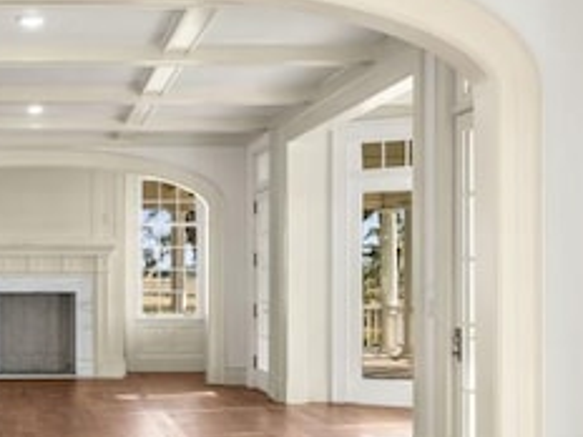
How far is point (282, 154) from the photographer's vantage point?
1206 centimetres

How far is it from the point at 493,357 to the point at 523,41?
4.59 feet

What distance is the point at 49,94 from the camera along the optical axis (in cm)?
1011

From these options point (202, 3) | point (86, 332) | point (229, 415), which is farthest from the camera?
point (86, 332)

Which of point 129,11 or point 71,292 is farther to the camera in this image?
point 71,292

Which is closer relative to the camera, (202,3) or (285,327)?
(202,3)

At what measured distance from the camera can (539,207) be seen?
5415 millimetres

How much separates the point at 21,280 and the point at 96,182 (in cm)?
162

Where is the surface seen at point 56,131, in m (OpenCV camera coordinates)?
(-2.56, -0.95, 12.75)

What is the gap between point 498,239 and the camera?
5.39 metres

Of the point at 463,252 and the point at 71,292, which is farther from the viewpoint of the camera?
the point at 71,292

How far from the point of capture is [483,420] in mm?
5516

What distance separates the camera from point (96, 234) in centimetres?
1530

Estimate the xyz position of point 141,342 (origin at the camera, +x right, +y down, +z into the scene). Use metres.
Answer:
(-1.99, 1.66, 15.63)

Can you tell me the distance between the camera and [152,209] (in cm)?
1588

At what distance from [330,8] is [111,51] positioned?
324cm

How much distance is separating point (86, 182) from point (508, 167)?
10583 mm

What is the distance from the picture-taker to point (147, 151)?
13.9m

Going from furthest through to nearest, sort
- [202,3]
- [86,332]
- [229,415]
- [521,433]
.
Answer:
[86,332], [229,415], [202,3], [521,433]

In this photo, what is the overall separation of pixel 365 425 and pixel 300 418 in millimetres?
708

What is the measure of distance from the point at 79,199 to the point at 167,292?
5.73ft

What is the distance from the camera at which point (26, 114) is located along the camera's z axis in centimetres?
1163

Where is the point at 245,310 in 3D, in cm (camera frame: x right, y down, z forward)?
(-56, 110, 1426)
